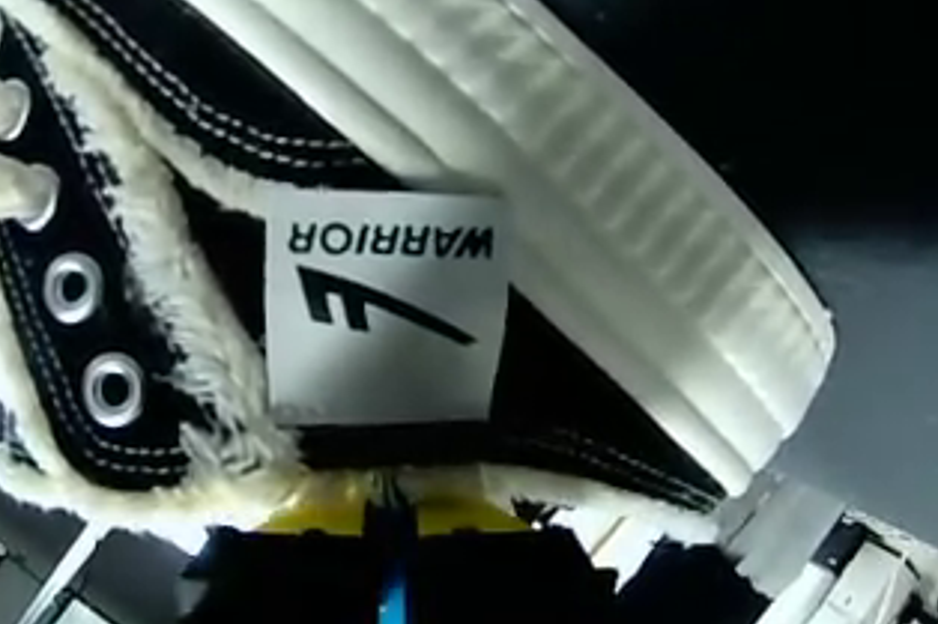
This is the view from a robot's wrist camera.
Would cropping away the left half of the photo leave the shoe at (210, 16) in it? no
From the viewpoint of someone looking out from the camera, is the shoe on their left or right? left
